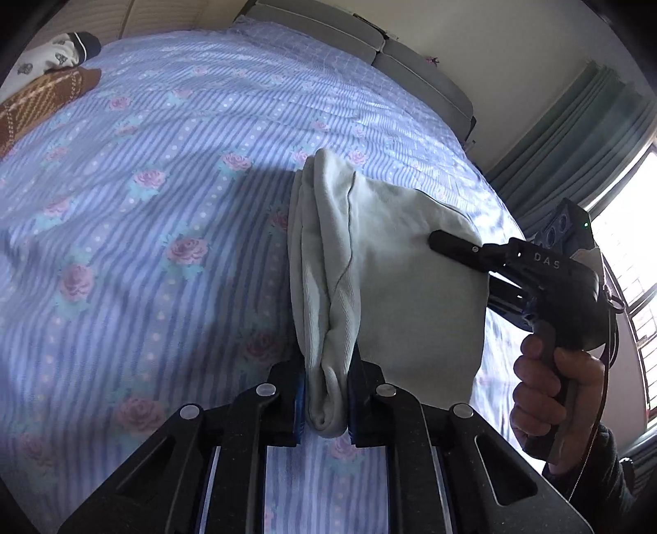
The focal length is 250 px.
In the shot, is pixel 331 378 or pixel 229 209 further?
pixel 229 209

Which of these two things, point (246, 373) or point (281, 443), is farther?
point (246, 373)

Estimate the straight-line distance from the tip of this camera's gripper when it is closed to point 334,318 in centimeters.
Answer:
3.0

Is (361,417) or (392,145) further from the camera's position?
(392,145)

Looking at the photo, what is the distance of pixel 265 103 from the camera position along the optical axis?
0.227 meters

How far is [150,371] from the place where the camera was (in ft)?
0.278

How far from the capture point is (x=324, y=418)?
88mm

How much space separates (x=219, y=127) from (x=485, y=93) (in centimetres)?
242.3

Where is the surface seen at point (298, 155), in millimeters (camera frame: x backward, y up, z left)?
(-208, 112, 24)

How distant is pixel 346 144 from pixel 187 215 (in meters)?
0.195

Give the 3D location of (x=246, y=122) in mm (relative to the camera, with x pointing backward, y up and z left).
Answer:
(-193, 145, 73)

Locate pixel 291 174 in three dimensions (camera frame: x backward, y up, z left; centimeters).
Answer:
(-19.3, 8.6, 2.8)

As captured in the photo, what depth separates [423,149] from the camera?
48.5 centimetres

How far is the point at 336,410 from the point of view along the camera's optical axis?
83 millimetres

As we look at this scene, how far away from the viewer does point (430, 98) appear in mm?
1306

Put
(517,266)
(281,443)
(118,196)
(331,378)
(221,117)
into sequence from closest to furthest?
(281,443)
(331,378)
(118,196)
(517,266)
(221,117)

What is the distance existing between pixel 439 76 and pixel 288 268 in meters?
2.037

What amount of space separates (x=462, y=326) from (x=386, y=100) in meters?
0.844

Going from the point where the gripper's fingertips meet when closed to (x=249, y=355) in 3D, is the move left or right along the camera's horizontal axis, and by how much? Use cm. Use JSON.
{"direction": "left", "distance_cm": 3.6}

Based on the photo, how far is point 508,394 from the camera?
0.210 m

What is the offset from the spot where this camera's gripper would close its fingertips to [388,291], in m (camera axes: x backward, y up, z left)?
(-0.024, 0.027, -0.040)

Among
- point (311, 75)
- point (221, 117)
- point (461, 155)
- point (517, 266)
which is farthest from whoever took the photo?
point (461, 155)

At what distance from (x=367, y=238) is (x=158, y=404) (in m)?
0.156

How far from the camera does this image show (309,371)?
0.310 feet

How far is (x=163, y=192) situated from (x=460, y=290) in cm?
21.6

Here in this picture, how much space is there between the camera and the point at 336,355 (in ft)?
0.313

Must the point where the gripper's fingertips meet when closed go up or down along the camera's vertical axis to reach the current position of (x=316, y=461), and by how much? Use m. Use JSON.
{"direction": "down", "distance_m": 0.056}
